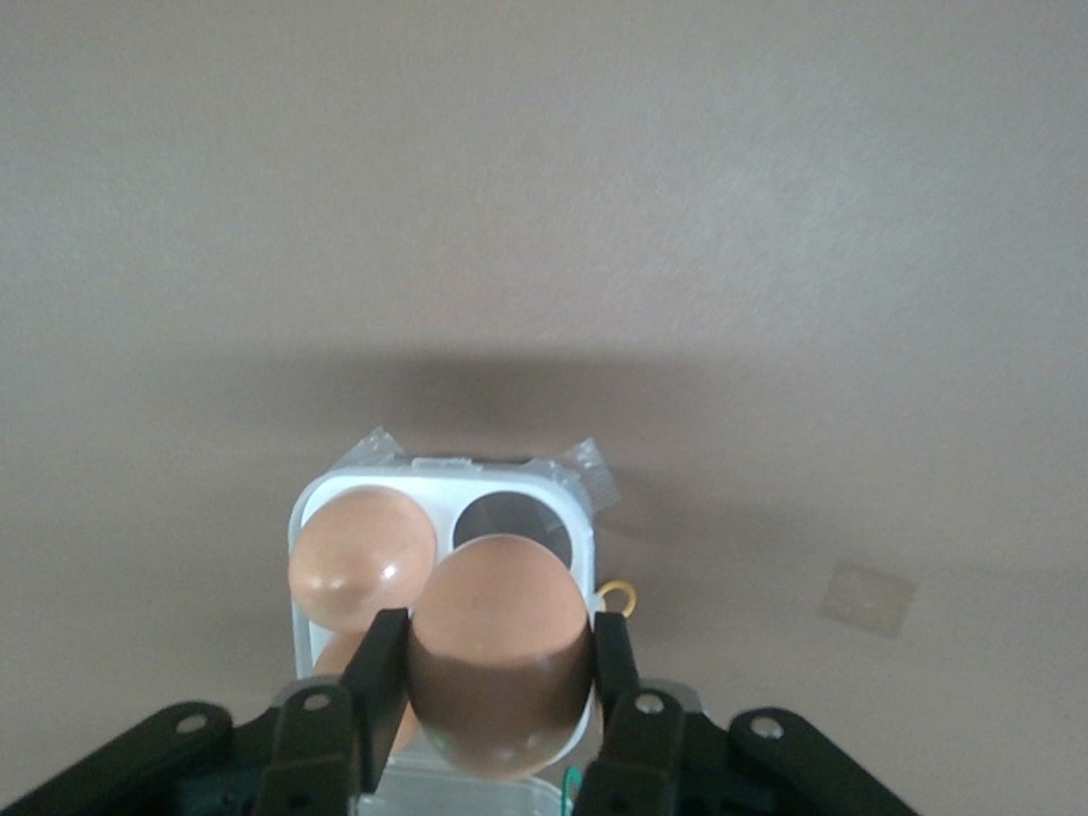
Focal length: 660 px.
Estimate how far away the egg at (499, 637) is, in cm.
14.4
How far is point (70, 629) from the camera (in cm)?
27.8
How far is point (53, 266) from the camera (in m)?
0.255
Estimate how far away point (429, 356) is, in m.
0.243
